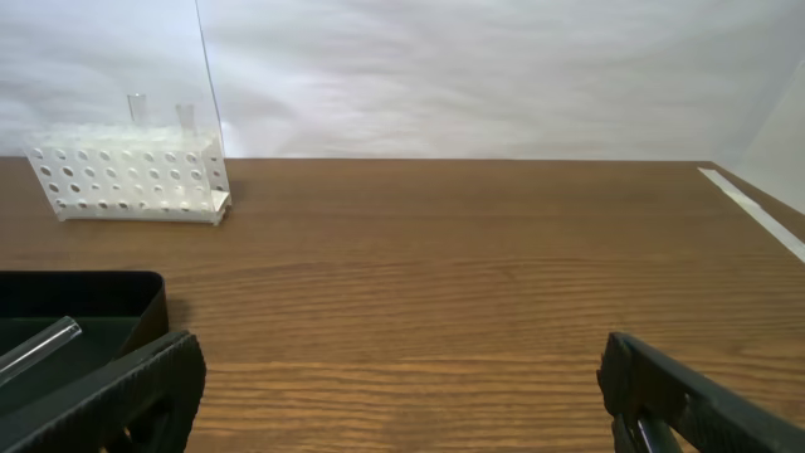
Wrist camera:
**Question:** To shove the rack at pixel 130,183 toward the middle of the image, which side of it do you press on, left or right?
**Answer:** left

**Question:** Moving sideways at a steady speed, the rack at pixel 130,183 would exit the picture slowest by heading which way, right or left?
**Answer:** right

